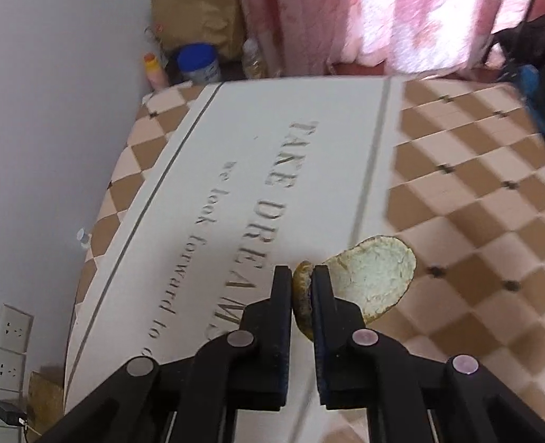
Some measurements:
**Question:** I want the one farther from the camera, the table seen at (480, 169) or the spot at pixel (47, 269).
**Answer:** The spot at pixel (47, 269)

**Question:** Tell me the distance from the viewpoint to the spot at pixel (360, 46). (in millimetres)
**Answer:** 963 millimetres

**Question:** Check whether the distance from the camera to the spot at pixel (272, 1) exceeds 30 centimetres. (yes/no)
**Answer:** Yes

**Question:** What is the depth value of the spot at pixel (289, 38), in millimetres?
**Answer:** 792 millimetres

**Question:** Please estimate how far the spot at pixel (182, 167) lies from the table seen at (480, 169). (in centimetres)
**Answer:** 33.5 centimetres

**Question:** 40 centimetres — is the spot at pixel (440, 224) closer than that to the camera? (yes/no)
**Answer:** Yes

